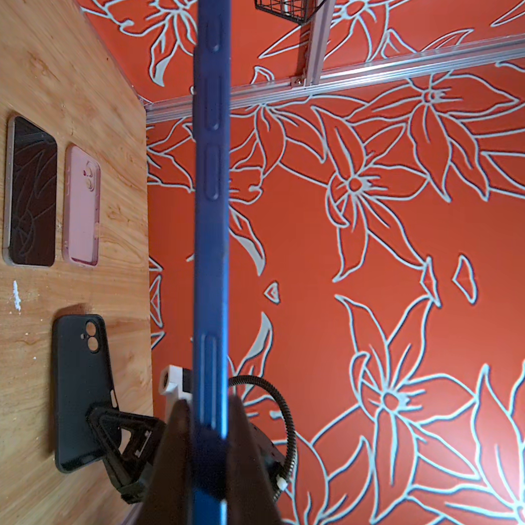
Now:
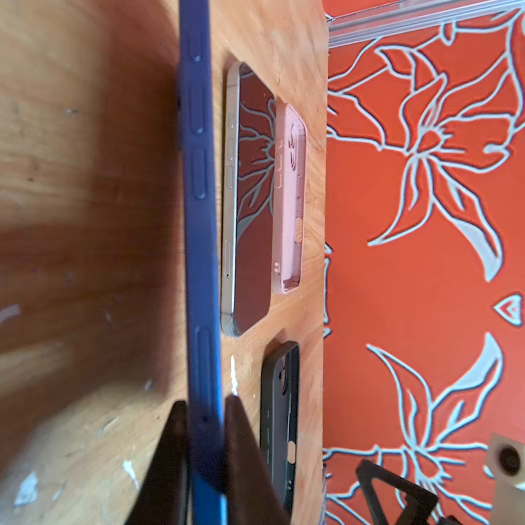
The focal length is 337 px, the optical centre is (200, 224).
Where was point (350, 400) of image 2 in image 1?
hidden
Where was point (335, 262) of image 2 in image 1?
[164, 278]
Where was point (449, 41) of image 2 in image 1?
hidden
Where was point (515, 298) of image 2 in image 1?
[274, 285]
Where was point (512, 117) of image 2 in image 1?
[261, 168]
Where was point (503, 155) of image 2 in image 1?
[259, 192]
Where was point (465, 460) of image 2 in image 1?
[258, 412]
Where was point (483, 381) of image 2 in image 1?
[263, 348]
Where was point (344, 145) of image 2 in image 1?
[166, 189]
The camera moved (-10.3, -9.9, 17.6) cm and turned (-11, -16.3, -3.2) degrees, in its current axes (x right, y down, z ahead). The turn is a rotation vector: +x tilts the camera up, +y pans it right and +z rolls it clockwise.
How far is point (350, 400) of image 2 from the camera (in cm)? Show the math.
In image 1: hidden, so can't triangulate
Estimated depth ≈ 59.0 cm
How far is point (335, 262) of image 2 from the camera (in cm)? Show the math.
In image 1: (164, 278)
Lens distortion: small
Without the rotation = (164, 278) rotated by (11, 16.3, 3.2) degrees = (260, 213)
Shift in x = 260 − 335 = -75 px
Pixels from centre = 260 − 200 = 60 px
Depth = (focal length × move right − pixels from centre × move ahead) / shift = (337 × (-10.3) − 60 × 17.6) / (-75) = (-3471.1 − 1056) / (-75) = -4527.1 / (-75) = 60.4 cm
